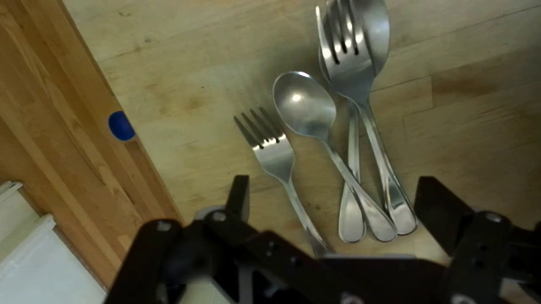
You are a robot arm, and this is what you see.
**Depth check: which is nearer the camera, the spot at pixel (127, 281) or the spot at pixel (165, 50)? Use a full sentence.**
From the camera's viewpoint, the closer of the spot at pixel (127, 281) and the spot at pixel (165, 50) is the spot at pixel (127, 281).

**Depth to the spoon at (304, 105), please. Report lengths in m. Use a full sentence.**
The camera sees the spoon at (304, 105) at a depth of 0.198 m.

**Of the spot at pixel (420, 39) and the fork at (279, 165), which sits deeper in the scene? Use a full sentence.**
Comparing the fork at (279, 165) and the spot at pixel (420, 39), the more distant object is the fork at (279, 165).

**Give me the direct distance from the spot at pixel (165, 50) to the spoon at (304, 105). Report lengths in m. Use a full sentence.**
The straight-line distance between the spot at pixel (165, 50) and the spoon at (304, 105) is 0.095 m.

**Which one's nearer, the spot at pixel (108, 100) or the spot at pixel (186, 42)? Use a full sentence.**
In the comparison between the spot at pixel (108, 100) and the spot at pixel (186, 42), the closer to the camera is the spot at pixel (186, 42).

